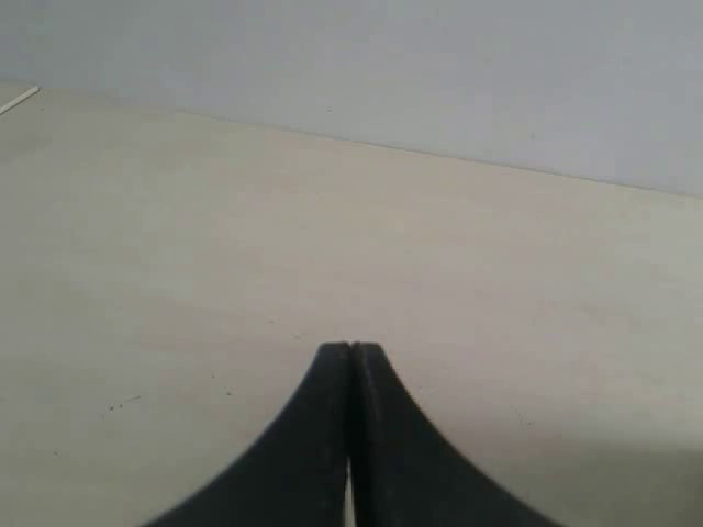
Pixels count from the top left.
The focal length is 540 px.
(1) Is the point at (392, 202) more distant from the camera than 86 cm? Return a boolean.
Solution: false
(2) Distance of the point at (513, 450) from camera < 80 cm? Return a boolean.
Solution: true
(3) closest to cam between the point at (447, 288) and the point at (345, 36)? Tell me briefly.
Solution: The point at (447, 288).
